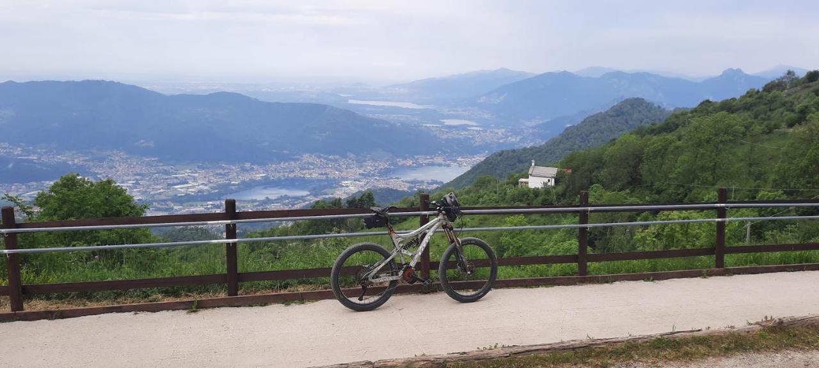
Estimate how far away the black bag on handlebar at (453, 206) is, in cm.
623.8
